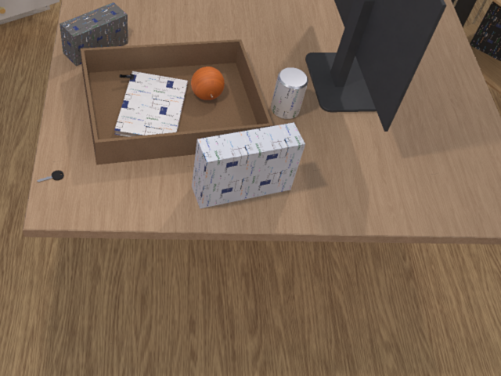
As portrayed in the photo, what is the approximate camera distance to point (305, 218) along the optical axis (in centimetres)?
139.3

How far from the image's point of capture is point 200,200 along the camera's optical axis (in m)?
1.351

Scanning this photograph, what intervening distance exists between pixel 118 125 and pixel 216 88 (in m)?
0.249

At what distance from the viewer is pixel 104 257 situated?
2141 mm

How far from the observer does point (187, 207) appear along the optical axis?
53.68 inches

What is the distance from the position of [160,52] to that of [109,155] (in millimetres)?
336

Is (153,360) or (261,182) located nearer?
(261,182)

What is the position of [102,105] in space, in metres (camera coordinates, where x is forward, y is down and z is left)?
(1.504, -0.197, 0.354)

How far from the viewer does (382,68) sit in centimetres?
142.5

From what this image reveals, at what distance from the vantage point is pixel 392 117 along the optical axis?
1.393m

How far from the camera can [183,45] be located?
157.0 cm

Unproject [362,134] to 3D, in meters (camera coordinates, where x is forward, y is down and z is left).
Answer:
(1.576, -0.134, -0.279)

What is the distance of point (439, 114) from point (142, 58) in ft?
2.567

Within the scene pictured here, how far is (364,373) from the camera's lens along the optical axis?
202.4cm

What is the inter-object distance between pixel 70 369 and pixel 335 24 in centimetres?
129.0

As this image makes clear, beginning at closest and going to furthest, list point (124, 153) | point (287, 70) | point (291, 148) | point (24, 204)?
point (291, 148) → point (124, 153) → point (287, 70) → point (24, 204)

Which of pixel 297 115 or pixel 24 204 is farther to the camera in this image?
pixel 24 204
